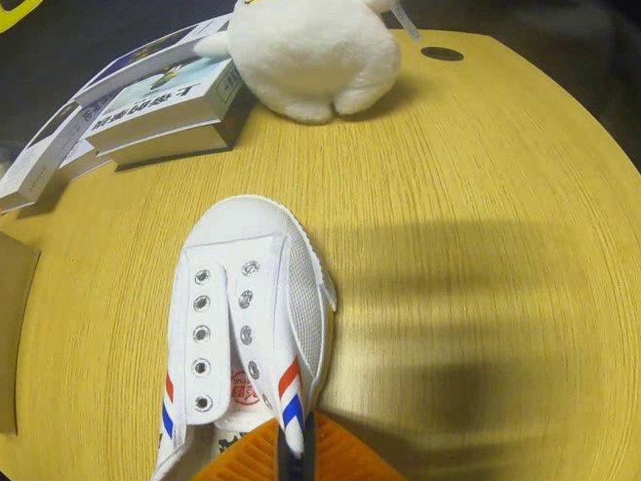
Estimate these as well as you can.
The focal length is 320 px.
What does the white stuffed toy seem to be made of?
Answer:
It seems to be made of soft, fluffy plush fabric.
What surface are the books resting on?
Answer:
A light wood-grain tabletop
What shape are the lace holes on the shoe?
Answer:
The lace holes are small and round.
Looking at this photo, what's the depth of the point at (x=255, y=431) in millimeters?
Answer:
106 mm.
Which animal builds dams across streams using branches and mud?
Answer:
The beaver
